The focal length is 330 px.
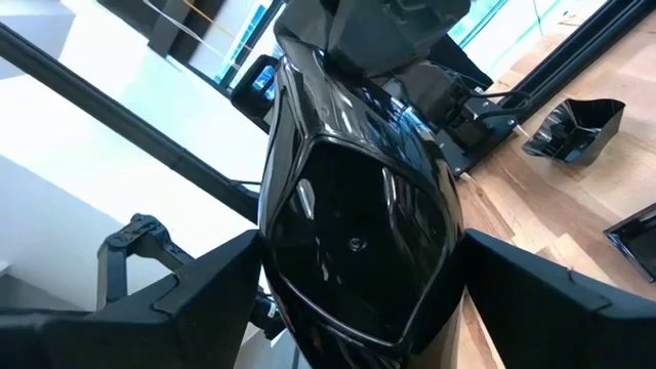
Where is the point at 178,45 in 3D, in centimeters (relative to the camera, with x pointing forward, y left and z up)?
(283.1, 133.6, 119.5)

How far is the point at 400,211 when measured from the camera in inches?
3.46

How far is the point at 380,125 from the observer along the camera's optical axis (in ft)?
0.31

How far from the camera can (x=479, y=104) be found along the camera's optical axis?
54.6 cm

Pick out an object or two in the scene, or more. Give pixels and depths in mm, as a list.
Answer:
- glossy black mini plate (354,205): 88 mm

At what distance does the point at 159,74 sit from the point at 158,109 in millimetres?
275

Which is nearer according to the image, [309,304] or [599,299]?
[599,299]

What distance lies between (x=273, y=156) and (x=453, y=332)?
0.246ft

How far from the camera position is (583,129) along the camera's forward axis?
38.0 cm

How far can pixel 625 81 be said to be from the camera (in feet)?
1.34

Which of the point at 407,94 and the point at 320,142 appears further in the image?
the point at 407,94

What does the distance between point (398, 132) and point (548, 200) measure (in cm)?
38.8

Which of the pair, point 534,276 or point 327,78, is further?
point 327,78

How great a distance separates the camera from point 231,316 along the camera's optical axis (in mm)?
81

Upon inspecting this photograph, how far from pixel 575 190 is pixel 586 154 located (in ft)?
0.14

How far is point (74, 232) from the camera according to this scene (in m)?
2.15

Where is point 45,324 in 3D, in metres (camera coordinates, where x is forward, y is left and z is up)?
(0.035, 0.031, -0.015)

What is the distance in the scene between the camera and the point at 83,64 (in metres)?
2.21
